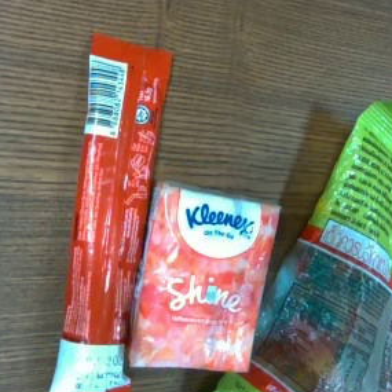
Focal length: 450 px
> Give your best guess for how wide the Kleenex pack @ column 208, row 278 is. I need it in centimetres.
5.2 cm
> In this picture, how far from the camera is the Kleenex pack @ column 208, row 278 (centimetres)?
18.1 cm
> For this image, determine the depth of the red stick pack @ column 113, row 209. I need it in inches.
7.2 in
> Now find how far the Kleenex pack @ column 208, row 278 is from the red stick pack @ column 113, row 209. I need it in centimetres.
4.8 cm
